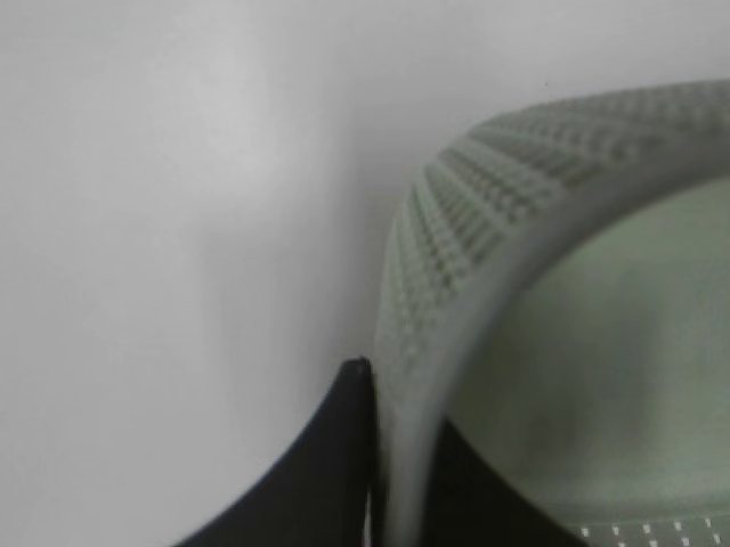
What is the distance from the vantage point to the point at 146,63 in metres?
0.205

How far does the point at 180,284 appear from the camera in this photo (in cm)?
22.6

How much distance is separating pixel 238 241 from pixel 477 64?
0.113 meters

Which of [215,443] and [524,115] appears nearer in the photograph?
[524,115]

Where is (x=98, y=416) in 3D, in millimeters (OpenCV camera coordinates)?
(-114, 67, 239)

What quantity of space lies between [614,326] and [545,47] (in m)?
0.103

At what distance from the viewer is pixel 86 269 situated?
22.4 centimetres

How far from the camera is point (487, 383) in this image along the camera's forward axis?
190 mm

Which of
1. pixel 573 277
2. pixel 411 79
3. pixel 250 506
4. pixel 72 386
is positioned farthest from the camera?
pixel 72 386

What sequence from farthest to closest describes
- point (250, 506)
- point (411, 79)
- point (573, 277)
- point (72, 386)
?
point (72, 386), point (411, 79), point (573, 277), point (250, 506)

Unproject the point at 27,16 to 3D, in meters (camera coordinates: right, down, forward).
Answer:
(-0.121, -0.086, 0.201)

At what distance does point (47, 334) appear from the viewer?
0.754 feet

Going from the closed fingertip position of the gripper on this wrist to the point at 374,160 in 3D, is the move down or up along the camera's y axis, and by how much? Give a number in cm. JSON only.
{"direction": "up", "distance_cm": 7.0}

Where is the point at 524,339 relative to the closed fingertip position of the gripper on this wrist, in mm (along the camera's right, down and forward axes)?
(51, -5, 70)

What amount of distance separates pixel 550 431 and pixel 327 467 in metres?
0.138

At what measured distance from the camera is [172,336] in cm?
23.1

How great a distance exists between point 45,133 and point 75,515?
0.546 feet

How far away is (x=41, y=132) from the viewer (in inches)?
8.28

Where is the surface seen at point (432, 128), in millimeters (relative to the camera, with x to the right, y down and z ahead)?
(24, -49, 212)

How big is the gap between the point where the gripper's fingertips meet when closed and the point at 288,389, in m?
0.126

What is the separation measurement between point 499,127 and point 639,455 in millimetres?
125

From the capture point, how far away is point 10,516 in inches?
9.87

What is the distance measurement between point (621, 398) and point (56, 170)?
0.728ft

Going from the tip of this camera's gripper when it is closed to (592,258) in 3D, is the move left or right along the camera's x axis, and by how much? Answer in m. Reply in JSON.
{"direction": "right", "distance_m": 0.071}

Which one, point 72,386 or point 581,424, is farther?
point 72,386

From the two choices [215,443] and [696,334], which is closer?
[696,334]

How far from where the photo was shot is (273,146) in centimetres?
21.3
